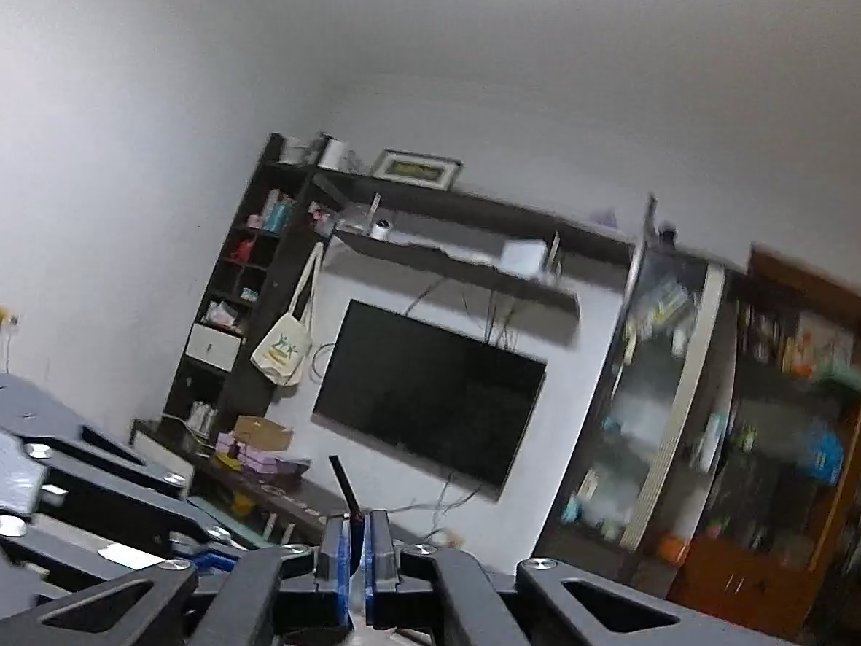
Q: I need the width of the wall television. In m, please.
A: 0.64 m
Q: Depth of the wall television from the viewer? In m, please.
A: 2.58 m
